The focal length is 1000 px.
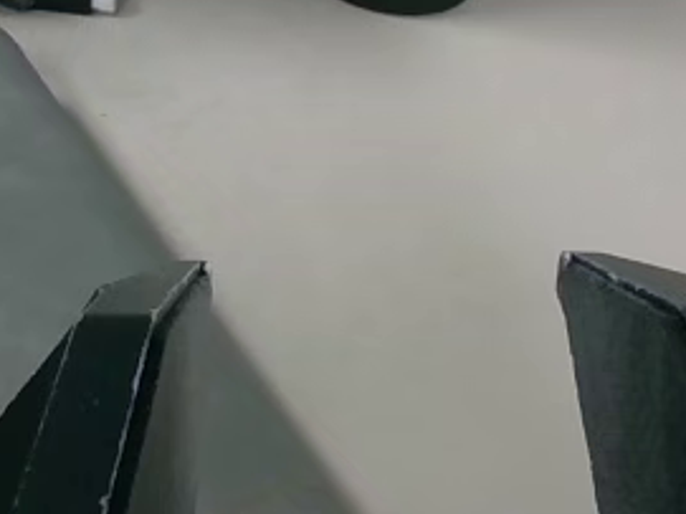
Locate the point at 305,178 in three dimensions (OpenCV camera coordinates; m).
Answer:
(-0.010, -0.019, 0.248)

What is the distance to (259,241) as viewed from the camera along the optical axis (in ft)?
0.76

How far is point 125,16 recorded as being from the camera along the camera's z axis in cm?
28.8

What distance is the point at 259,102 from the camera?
268 mm

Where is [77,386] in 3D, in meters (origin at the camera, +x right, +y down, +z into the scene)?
(-0.020, 0.010, 0.073)

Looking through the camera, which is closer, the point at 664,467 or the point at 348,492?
the point at 664,467

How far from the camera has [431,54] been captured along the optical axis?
29.9 centimetres

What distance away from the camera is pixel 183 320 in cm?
8.7

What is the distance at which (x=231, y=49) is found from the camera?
284 millimetres

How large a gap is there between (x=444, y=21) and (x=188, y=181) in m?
0.11

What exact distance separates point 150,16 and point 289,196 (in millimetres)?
86

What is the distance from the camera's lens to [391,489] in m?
0.19

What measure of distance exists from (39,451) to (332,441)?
0.13 meters

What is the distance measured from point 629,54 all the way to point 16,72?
190mm

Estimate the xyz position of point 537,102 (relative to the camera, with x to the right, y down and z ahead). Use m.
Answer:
(0.055, -0.044, 0.290)

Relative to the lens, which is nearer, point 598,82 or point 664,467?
point 664,467

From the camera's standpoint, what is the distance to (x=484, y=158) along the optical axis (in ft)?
0.87

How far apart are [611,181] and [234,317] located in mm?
113

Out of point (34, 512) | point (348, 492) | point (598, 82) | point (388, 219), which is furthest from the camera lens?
point (598, 82)

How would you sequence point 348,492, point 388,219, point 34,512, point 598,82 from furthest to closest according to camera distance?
point 598,82
point 388,219
point 348,492
point 34,512

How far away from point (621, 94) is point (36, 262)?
18.9 centimetres

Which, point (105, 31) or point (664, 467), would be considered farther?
point (105, 31)

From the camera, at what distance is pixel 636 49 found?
319 millimetres
